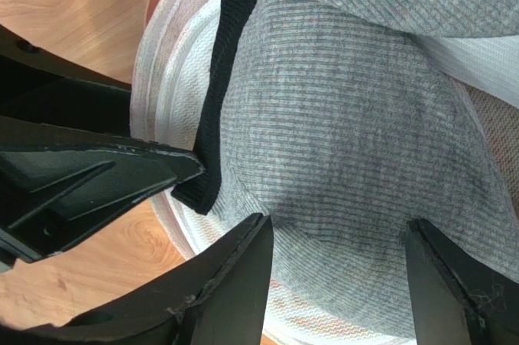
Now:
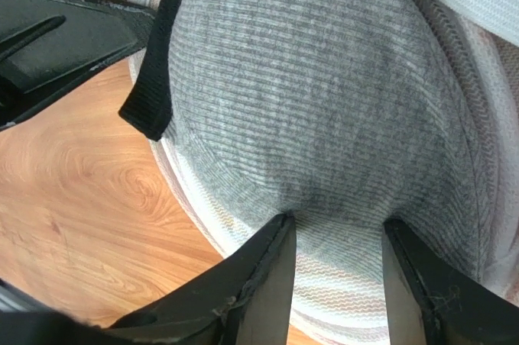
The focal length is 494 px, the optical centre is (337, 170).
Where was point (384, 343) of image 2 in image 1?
out of view
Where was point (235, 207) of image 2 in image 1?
hidden
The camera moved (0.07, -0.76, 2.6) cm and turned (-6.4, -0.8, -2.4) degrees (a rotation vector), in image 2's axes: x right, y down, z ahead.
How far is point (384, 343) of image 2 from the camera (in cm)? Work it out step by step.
Match in image 1: out of view, so can't triangulate
Estimated depth ≈ 17.1 cm
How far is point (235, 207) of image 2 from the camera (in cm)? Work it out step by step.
Match in image 1: hidden, so can't triangulate
Estimated depth ≈ 16.5 cm
